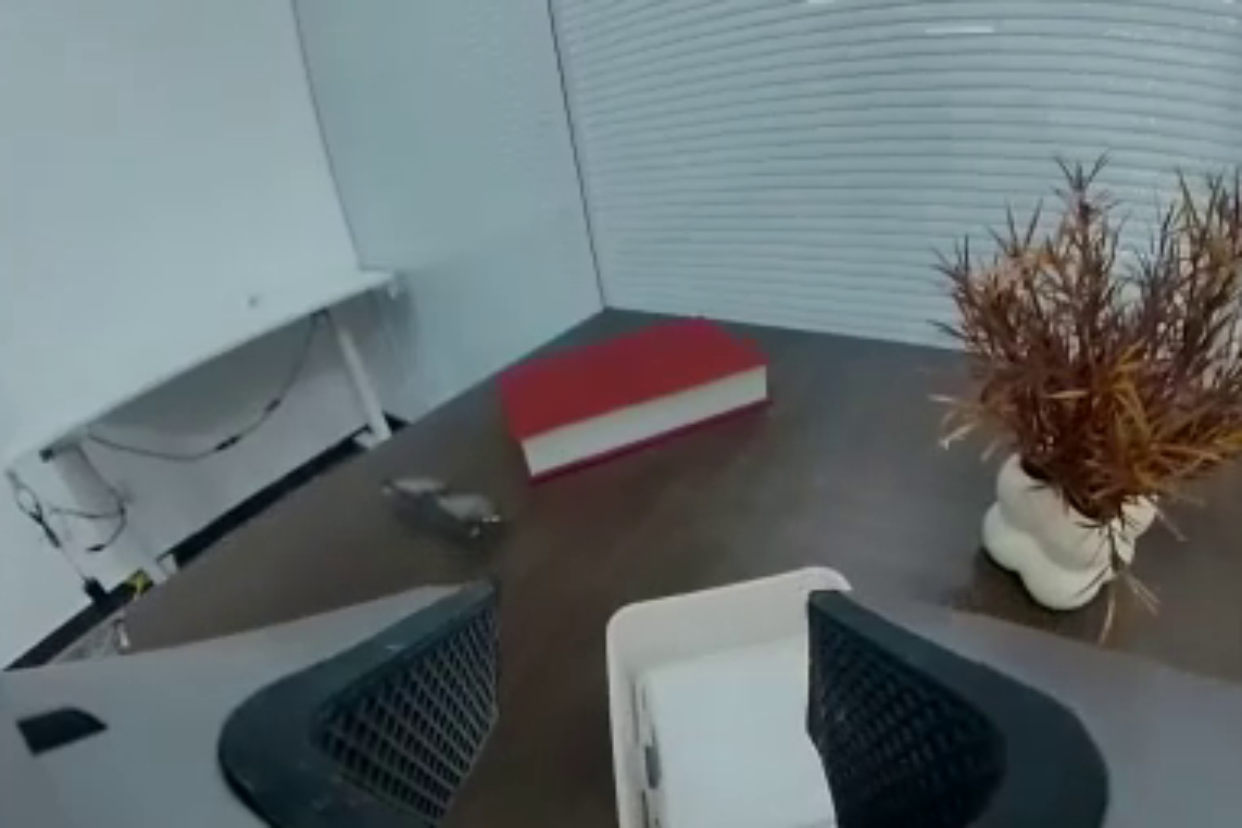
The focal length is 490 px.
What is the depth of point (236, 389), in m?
1.24
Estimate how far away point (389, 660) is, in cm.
6.1
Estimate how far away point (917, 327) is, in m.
0.67
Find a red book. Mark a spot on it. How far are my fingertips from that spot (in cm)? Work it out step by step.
Where the fingertips would meet: pixel (610, 575), depth ≈ 10.7 cm
Red book: pixel (598, 399), depth ≈ 48.5 cm
Forward = object depth − fingertip depth = 48.5 − 10.7 = 37.8 cm
Right of the fingertips ≈ -3.5 cm
Down from the fingertips ≈ 0.2 cm
Total distance = √(forward² + right² + down²) = √(37.8² + (-3.5)² + 0.2²) = 38.0 cm
